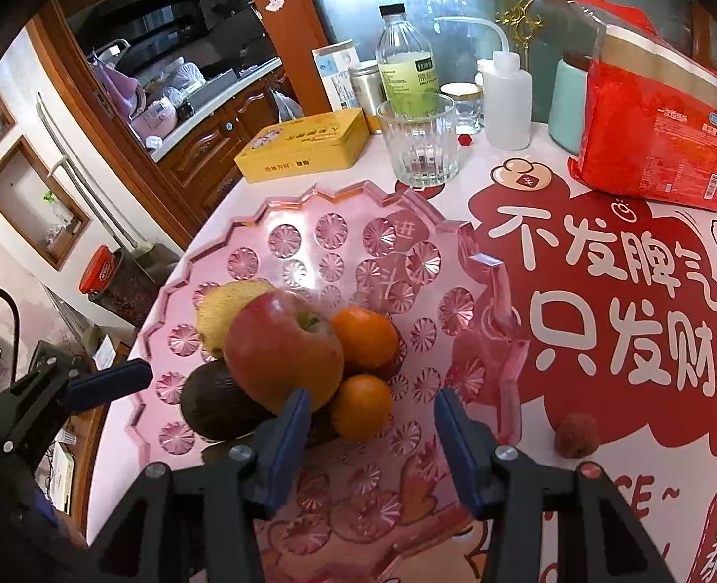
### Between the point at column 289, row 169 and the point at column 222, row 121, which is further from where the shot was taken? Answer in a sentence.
That would be the point at column 222, row 121.

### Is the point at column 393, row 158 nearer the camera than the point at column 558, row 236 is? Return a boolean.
false

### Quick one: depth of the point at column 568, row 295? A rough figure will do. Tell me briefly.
Close to 8 inches.

